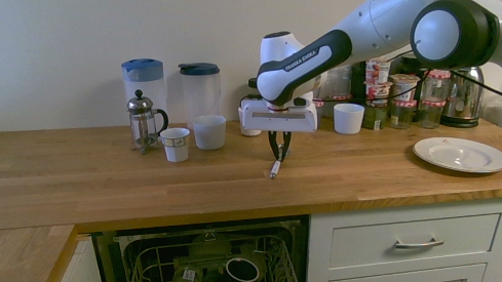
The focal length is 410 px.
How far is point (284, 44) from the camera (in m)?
0.950
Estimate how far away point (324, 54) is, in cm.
77.7
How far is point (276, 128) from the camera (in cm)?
109.3
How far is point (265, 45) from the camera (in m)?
0.965
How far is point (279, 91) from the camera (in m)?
0.874
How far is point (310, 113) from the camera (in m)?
1.041
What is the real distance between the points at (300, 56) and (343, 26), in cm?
10.2
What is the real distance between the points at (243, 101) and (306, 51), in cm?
32.2
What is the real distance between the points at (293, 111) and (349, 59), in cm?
29.5
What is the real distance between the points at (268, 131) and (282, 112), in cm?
8.2
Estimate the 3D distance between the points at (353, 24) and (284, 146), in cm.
44.2
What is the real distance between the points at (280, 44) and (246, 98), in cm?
18.5
